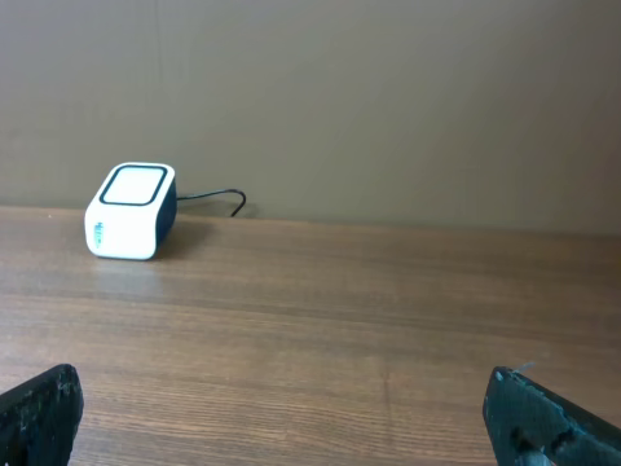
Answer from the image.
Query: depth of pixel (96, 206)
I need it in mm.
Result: around 492 mm
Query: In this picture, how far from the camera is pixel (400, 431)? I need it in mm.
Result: around 309 mm
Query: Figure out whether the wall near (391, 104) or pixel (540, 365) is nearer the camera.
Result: pixel (540, 365)
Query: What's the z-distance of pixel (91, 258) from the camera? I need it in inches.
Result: around 19.8 in
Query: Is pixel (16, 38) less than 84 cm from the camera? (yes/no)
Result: yes
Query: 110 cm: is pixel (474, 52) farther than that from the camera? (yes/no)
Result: no
